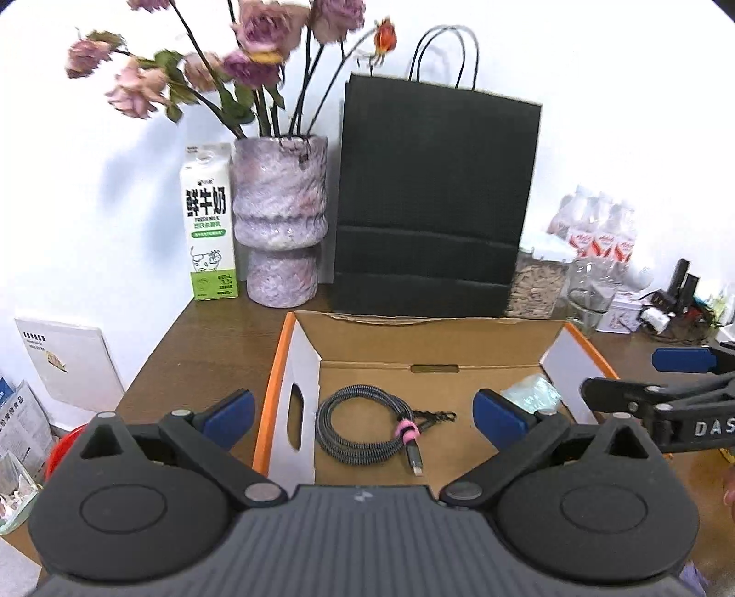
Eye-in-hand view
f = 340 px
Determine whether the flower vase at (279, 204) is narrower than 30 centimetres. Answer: Yes.
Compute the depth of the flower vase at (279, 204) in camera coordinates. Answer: 40.3 centimetres.
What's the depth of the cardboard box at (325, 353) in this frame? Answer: 37.9 centimetres.
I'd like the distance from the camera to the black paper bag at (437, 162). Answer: 39.7 centimetres.
